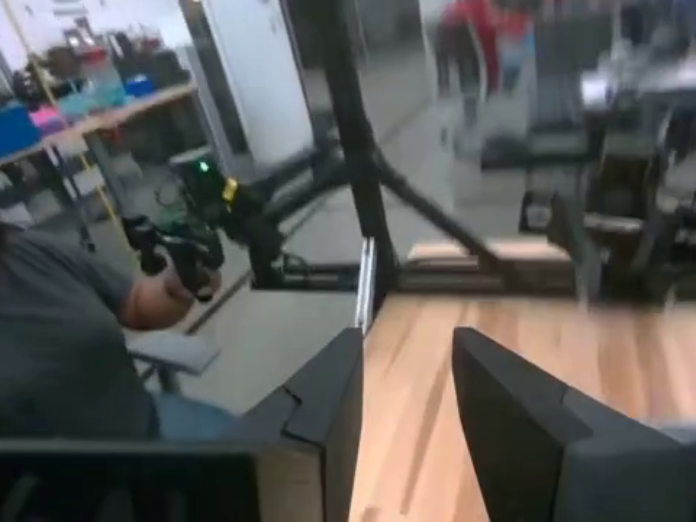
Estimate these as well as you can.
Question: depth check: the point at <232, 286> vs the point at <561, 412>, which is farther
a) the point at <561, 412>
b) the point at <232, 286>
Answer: b)

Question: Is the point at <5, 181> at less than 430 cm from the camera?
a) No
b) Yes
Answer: b)

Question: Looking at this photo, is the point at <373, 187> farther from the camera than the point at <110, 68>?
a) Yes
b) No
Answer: b)

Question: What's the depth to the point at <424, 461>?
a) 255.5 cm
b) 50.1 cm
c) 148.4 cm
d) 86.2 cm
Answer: b)

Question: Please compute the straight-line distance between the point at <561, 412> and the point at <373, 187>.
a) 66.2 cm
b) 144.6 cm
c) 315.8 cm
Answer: a)

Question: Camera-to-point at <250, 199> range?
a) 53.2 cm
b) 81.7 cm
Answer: b)

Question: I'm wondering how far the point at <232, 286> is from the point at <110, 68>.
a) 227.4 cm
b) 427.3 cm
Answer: a)

